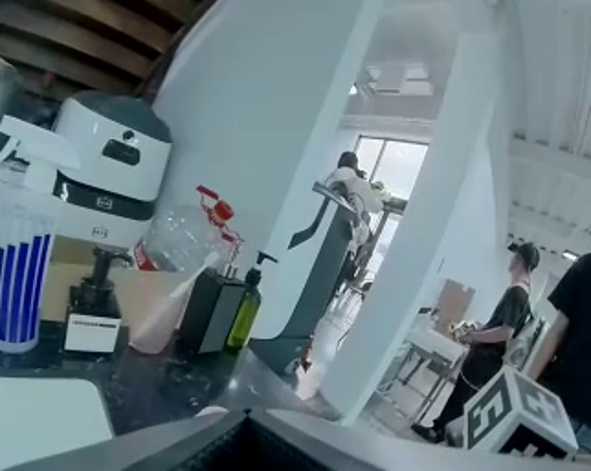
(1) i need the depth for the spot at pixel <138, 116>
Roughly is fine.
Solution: 108 centimeters
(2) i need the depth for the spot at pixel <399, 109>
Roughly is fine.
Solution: 466 centimeters
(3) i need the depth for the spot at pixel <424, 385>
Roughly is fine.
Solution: 226 centimeters
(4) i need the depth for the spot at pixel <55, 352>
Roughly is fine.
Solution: 24 centimeters
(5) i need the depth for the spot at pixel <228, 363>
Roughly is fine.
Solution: 41 centimeters
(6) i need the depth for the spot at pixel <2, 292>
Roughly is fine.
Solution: 18 centimeters
